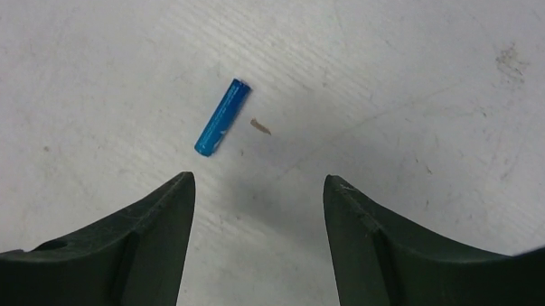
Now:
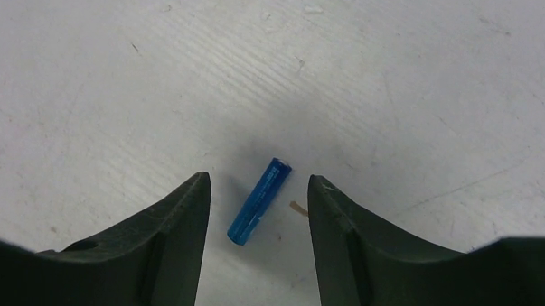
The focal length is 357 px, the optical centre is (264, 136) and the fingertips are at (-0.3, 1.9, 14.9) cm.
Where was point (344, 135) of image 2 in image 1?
[299, 59]
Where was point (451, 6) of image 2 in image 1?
out of view
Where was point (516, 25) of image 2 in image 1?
out of view
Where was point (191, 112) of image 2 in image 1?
[162, 40]
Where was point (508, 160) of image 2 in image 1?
[449, 79]
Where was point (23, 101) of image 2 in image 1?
[17, 35]
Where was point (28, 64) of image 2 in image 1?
[20, 1]
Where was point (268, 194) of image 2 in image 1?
[229, 110]
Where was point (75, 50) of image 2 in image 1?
out of view
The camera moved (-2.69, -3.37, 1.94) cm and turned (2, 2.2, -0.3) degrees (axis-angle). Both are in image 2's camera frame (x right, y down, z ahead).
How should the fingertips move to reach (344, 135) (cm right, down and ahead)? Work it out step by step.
Match in image 1: (299, 59)
Lens distortion: small
With the camera's turn undone = (299, 59) rotated by (-2, -2.2, 0.3) degrees = (285, 72)
Disparity in y = 72 - 135 = -63 px
Pixels from centre = 72 - 136 = -64 px
Depth = (focal length * move down - pixels from centre * move ahead) / disparity = (357 * (-3.37) - (-64) * 1.94) / (-63) = (-1203.09 - (-124.16)) / (-63) = -1078.93 / (-63) = 17.1 cm
Right of the camera = (x - centre x) * depth / focal length = (344 - 264) * 17.1 / 357 = 3.8 cm
Down from the camera = (y - centre y) * depth / focal length = (135 - 136) * 17.1 / 357 = 0.0 cm
From the fingertips = (right, down, depth) - fingertips = (3.8, 0.0, 17.1) - (-0.3, 1.9, 14.9) = (4.1, -1.9, 2.2) cm
Would the fingertips close on that exact spot? no
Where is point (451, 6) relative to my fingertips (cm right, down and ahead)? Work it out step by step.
Match in image 1: out of view, so can't triangulate
Depth by eye ~ 16.2 cm
Right of the camera ~ 8.6 cm
Down from the camera ~ -6.0 cm
From the fingertips = (right, down, depth) - fingertips = (8.6, -6.0, 16.2) - (-0.3, 1.9, 14.9) = (8.9, -7.9, 1.3) cm
Would the fingertips close on that exact spot? no
